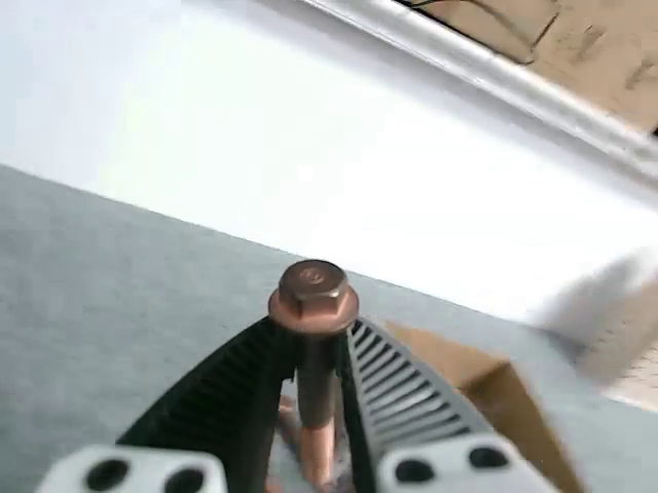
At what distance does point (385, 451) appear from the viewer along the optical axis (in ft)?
0.259

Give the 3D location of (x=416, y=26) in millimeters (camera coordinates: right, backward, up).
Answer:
(74, -397, 187)

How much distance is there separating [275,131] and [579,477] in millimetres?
404

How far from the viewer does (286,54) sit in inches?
17.81

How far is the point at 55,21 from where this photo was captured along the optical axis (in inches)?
16.27

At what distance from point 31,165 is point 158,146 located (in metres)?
0.130

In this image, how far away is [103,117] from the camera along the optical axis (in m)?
0.460

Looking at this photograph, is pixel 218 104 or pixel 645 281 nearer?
pixel 218 104

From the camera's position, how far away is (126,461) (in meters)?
0.073

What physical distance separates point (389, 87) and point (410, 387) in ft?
1.427

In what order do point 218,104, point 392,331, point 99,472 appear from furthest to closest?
1. point 218,104
2. point 392,331
3. point 99,472

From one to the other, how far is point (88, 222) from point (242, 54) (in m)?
0.219

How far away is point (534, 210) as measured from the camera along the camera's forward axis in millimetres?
582

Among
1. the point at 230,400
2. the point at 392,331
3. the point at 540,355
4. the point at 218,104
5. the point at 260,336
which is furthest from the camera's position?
the point at 540,355

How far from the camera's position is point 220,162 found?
19.58 inches

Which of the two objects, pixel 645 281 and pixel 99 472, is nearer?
pixel 99 472

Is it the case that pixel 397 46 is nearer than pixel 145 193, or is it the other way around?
pixel 397 46

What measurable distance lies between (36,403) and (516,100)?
476mm

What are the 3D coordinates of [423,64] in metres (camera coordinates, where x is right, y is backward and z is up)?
(0.095, -0.473, 0.184)

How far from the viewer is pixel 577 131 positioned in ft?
1.685

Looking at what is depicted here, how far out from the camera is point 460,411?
0.087 metres

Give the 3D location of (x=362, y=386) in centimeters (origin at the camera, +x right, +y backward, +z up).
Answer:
(0.7, -9.6, -2.9)

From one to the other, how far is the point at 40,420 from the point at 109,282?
14.4 centimetres
